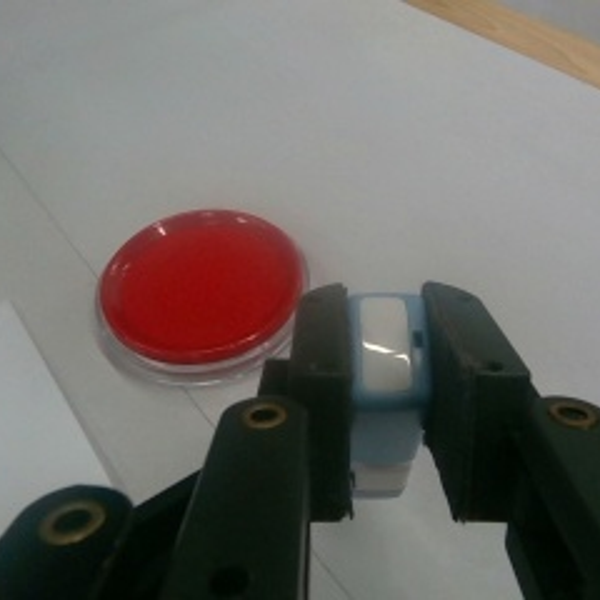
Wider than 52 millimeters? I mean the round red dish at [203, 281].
yes
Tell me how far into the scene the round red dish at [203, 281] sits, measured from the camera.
about 207 millimeters
